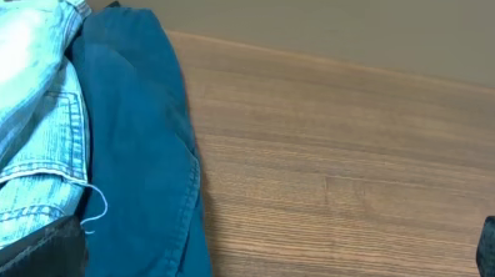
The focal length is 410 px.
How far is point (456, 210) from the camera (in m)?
0.39
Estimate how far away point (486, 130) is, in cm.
54.0
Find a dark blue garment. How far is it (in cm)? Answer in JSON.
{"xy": [148, 273], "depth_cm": 21.9}
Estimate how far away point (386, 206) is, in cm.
37.1
